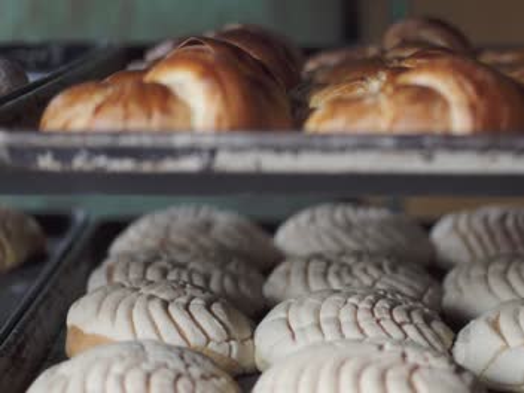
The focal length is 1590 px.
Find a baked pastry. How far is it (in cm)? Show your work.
Position in the image: (177, 96)
Opposite edges: (43, 113), (282, 87)
Size in the image = sqrt((282 - 43)**2 + (113 - 87)**2) = 240 px
True size ~ 13.0 cm
Depth = focal length * true size / size in the image = 1590 * 13.0 / 240 = 86.1 cm
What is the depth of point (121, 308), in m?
1.004
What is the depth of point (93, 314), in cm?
101.0
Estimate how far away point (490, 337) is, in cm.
98.9
